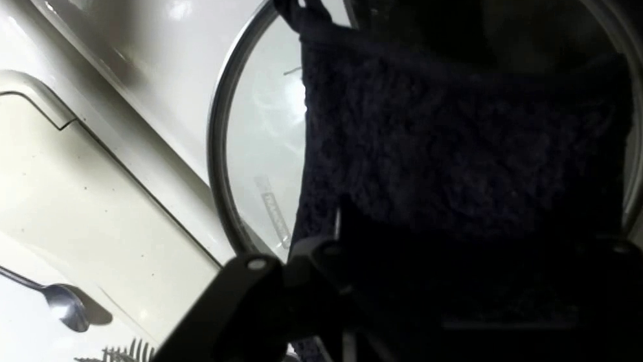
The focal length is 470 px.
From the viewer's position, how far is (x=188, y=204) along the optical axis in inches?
16.47

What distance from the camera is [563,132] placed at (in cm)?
14.0

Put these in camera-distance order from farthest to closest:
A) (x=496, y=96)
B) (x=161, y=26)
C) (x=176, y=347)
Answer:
(x=161, y=26), (x=496, y=96), (x=176, y=347)

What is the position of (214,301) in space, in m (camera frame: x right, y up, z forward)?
(-0.023, -0.026, 0.105)

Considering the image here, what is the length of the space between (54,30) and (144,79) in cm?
7.4

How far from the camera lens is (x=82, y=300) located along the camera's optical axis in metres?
0.467

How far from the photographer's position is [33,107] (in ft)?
1.276

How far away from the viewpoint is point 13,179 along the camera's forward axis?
41.5 cm

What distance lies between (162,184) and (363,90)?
1.008 feet

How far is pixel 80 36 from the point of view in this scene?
37.4 centimetres

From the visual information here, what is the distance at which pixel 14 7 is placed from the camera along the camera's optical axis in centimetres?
37.0

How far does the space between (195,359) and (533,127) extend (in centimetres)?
11.1

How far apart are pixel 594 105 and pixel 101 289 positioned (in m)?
0.442

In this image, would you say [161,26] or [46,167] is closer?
[161,26]

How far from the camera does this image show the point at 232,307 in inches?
4.03

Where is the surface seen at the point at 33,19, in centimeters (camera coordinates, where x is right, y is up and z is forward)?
(-21.6, 12.2, 37.3)

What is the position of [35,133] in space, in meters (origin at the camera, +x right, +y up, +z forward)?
(-0.226, 0.038, 0.397)

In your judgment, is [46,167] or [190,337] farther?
[46,167]

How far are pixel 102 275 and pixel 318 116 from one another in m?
0.371

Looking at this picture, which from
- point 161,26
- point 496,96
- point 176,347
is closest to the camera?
point 176,347

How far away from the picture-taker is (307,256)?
12.7 cm

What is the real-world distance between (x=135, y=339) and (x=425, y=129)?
436 millimetres

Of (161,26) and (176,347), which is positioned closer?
(176,347)
